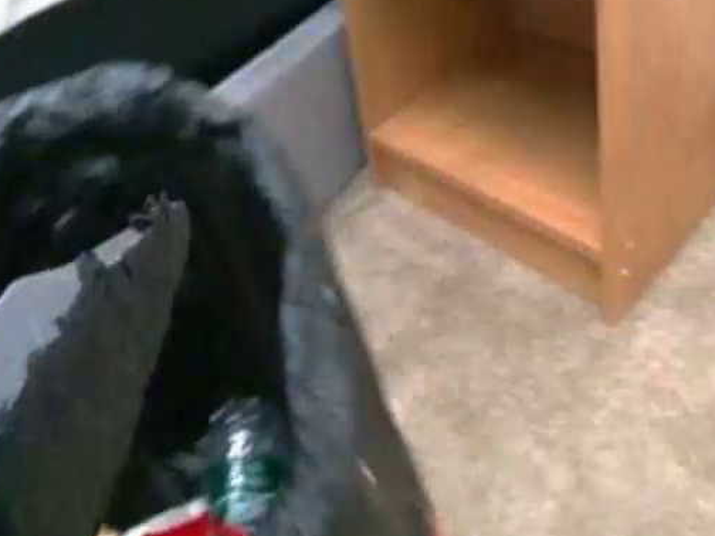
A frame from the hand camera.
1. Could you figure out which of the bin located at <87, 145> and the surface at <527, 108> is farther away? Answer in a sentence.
Of the bin located at <87, 145> and the surface at <527, 108>, the more remote from the camera is the surface at <527, 108>.
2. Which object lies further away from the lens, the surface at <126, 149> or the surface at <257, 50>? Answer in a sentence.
Measured from the camera, the farther of the surface at <126, 149> and the surface at <257, 50> is the surface at <257, 50>.
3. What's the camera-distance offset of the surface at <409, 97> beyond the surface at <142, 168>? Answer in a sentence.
The camera's distance to the surface at <409, 97> is greater than its distance to the surface at <142, 168> by 59.4 cm.
